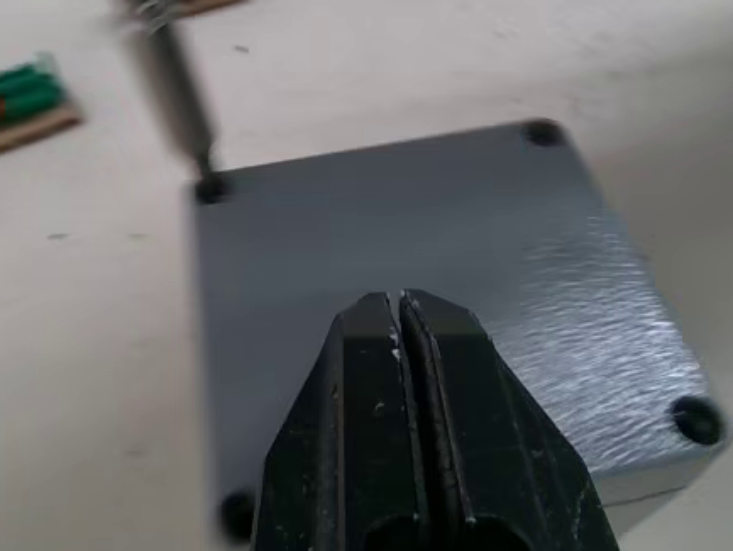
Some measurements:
the lid @ (x=424, y=263) distance from lens	12 cm.
true distance point (x=209, y=304) to the lid @ (x=424, y=263)	4 cm.
point (x=564, y=104)–point (x=249, y=516) distance	19 cm.
point (x=232, y=433) camera depth	10 cm.
depth at point (x=273, y=168)	14 cm.
proximity winner point (x=249, y=516) vs point (x=273, y=356)	Point (x=249, y=516).
closer one (point (x=447, y=316), point (x=564, y=104))	Point (x=447, y=316).
